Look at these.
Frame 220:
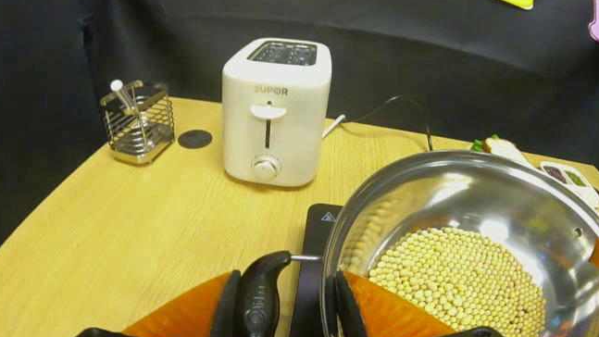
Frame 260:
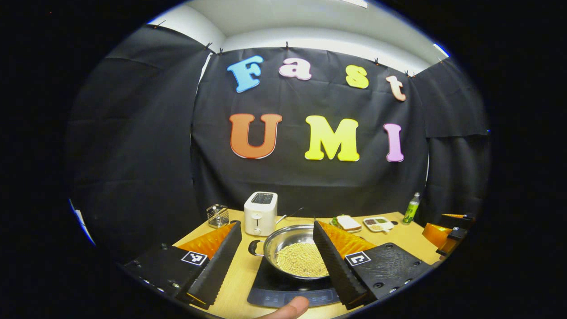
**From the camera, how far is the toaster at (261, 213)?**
The depth is 0.499m.

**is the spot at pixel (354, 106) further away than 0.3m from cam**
yes

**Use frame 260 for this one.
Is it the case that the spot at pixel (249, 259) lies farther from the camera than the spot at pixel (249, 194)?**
no

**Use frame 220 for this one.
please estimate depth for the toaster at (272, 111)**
It's about 0.293m away.

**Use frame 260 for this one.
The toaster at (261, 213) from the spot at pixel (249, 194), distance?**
~0.335m

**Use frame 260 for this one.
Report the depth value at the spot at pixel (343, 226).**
The depth is 0.554m.

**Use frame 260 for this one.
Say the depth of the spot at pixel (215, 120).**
Roughly 0.800m.

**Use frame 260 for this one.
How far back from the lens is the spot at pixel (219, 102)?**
That's 0.805m.

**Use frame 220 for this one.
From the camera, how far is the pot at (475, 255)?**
The camera is 0.206m from the pot at (475, 255).

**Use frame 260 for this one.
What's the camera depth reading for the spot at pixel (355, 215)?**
The depth is 0.802m.

